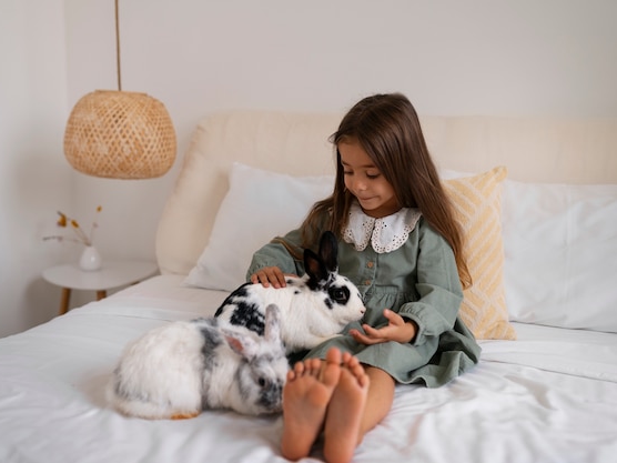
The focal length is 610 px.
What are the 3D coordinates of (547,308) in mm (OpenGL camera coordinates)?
(581, -186, -1492)

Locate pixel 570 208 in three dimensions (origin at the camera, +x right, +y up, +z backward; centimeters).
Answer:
(66, 6, -154)

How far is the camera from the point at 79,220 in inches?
95.9

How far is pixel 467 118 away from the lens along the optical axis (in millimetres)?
1783

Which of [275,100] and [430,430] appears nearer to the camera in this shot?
[430,430]

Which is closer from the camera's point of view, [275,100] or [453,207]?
[453,207]

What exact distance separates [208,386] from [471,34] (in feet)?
4.52

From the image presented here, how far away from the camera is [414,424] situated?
997mm

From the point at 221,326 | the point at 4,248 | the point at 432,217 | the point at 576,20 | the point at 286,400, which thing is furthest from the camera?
the point at 4,248

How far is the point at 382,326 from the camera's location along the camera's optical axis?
4.15ft

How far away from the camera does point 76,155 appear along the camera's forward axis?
6.06 feet

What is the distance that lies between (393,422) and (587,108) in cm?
126

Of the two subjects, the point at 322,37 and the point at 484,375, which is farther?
the point at 322,37

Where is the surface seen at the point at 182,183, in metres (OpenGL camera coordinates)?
(-0.40, 0.15, -1.93)

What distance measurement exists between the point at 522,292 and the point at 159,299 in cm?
93

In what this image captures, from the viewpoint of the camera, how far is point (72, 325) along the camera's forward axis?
4.60 ft

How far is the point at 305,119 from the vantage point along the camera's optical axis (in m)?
1.90

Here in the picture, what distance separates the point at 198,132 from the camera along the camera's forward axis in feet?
6.56

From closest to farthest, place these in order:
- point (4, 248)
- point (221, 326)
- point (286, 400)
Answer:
point (286, 400) → point (221, 326) → point (4, 248)

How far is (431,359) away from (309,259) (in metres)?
0.34

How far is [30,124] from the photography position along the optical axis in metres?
2.18

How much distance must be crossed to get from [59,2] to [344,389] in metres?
2.01

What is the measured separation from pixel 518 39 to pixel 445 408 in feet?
4.04
